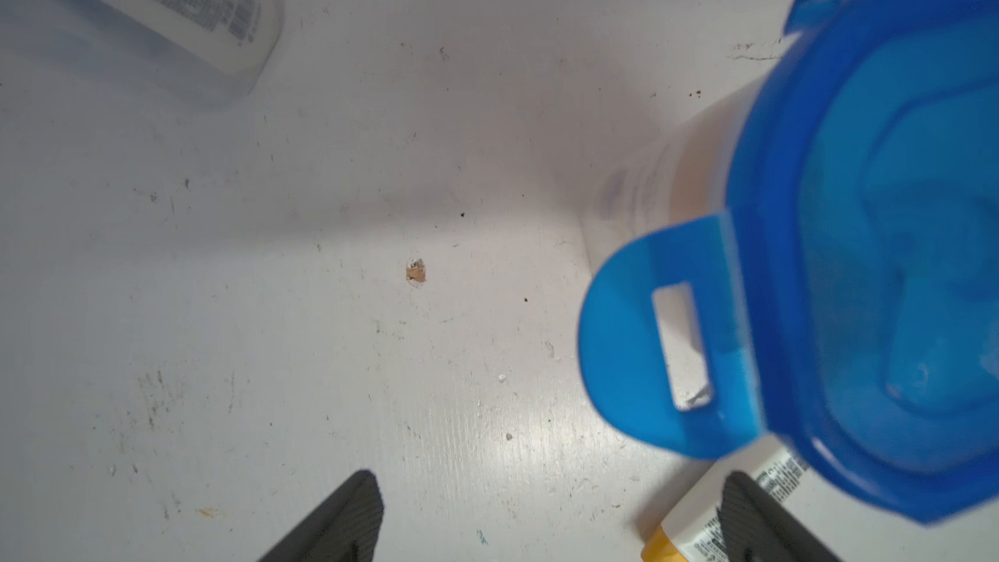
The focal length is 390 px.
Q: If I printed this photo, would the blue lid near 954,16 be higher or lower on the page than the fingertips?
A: higher
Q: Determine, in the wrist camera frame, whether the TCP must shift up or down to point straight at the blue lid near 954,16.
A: up
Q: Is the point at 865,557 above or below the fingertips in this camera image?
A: below
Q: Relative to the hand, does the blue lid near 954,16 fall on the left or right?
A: right
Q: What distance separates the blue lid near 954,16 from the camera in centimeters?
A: around 6.1 centimetres
